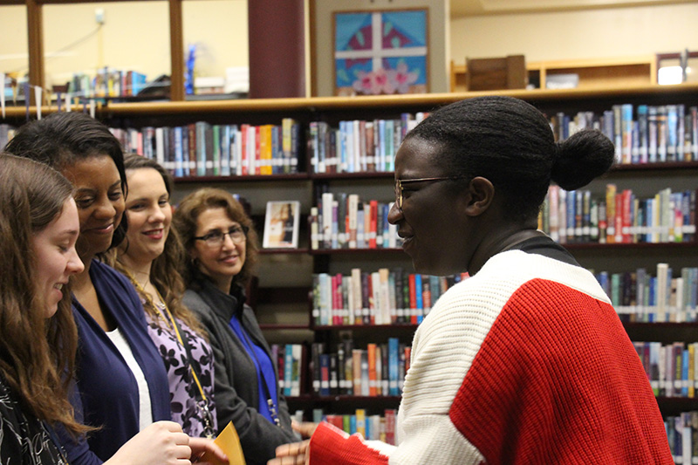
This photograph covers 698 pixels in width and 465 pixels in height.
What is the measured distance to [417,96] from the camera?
4121 mm

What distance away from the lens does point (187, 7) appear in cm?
799

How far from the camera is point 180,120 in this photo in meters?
4.55

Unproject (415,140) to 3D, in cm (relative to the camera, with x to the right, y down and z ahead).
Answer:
(12, -16, 119)

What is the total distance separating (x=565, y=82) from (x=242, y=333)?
578 cm

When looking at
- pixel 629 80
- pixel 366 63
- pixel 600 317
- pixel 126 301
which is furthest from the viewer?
pixel 629 80

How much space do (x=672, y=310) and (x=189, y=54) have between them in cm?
571

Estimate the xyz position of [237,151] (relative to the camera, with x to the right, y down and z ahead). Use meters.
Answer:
(-0.69, -0.51, 4.25)

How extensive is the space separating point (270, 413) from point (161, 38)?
6301 mm

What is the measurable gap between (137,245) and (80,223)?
61 cm

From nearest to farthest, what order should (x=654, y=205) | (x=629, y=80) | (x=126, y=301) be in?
(x=126, y=301) → (x=654, y=205) → (x=629, y=80)

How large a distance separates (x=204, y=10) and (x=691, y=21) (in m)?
5.44

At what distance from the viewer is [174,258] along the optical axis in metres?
2.49

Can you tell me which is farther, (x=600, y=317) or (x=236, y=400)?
(x=236, y=400)

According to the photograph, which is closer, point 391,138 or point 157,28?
point 391,138

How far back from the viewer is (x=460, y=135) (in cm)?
114

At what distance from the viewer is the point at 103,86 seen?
697 cm

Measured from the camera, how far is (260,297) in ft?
14.6

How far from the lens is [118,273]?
1865mm

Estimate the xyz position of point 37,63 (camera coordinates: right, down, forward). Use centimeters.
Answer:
(-216, -117, 473)

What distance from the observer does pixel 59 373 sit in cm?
134

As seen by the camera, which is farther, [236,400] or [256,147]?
[256,147]

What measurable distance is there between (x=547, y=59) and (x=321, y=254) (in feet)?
15.6
